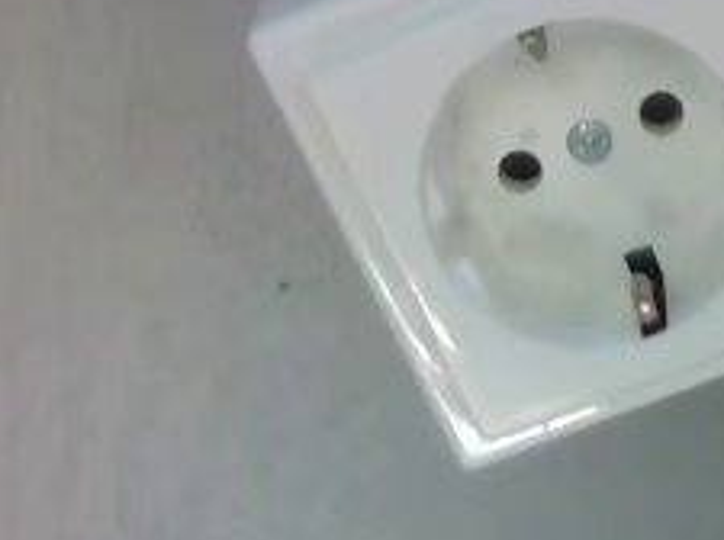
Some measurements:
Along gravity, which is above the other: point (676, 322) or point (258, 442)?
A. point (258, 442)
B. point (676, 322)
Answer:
B
